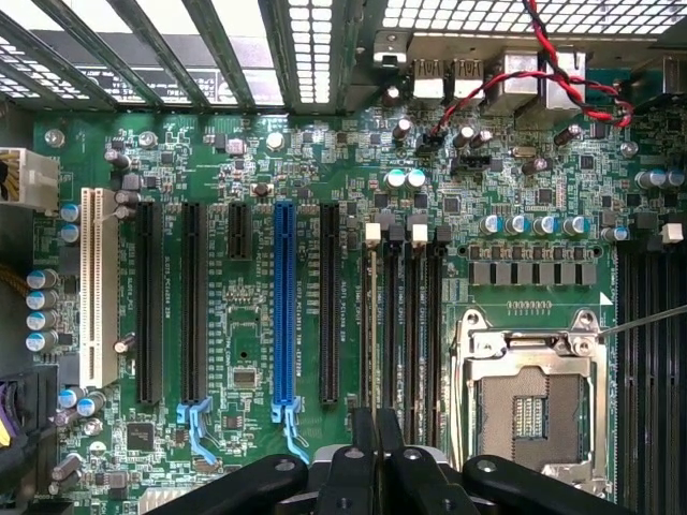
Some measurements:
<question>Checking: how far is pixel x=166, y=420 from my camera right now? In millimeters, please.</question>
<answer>195 mm.</answer>
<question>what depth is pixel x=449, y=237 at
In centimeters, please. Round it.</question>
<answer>18 cm.</answer>
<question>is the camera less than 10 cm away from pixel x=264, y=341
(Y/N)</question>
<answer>N.</answer>
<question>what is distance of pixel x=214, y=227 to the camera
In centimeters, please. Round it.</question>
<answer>20 cm.</answer>
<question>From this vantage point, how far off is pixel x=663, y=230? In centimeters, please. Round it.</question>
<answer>19 cm.</answer>
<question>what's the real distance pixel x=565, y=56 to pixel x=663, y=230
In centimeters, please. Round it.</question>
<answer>9 cm.</answer>
